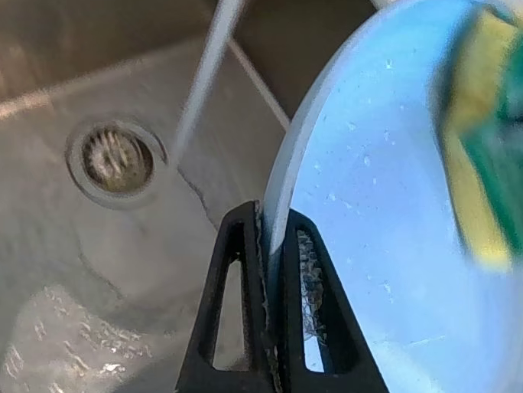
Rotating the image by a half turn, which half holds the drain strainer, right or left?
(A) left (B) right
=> B
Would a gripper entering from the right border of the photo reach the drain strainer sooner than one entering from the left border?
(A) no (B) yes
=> A
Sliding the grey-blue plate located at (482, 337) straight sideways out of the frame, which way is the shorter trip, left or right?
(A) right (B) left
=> A
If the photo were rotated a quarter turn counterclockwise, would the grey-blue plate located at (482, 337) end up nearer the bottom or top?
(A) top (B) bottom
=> A
